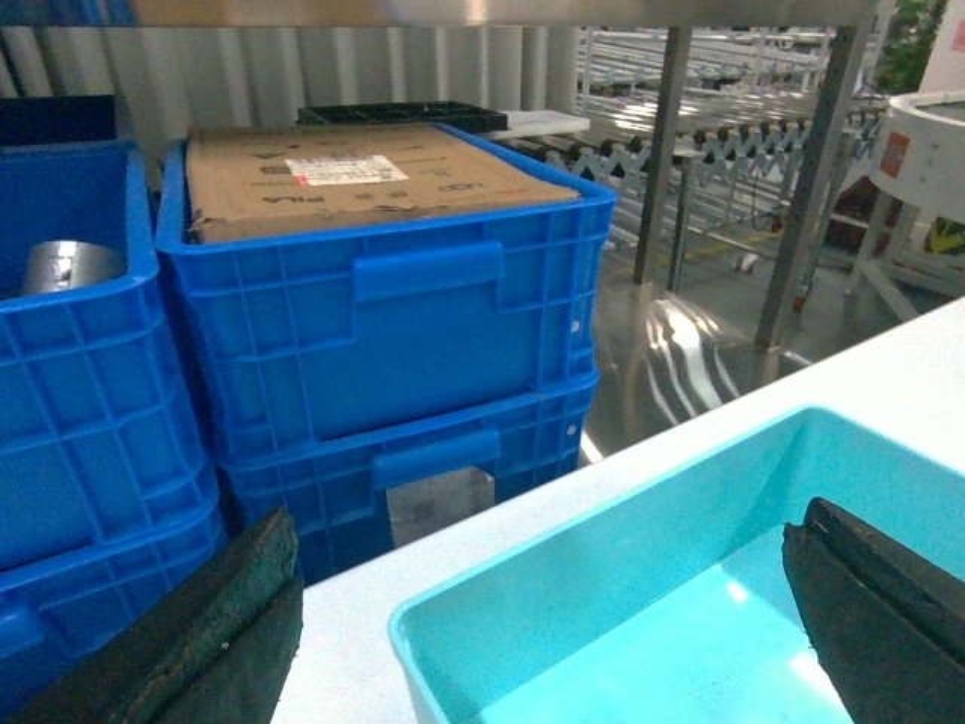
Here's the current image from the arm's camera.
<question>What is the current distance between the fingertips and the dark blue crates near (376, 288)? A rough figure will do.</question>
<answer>~0.32 meters</answer>
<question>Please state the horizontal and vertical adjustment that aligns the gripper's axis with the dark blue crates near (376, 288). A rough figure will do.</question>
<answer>0.08 meters to the left; 0.08 meters down</answer>
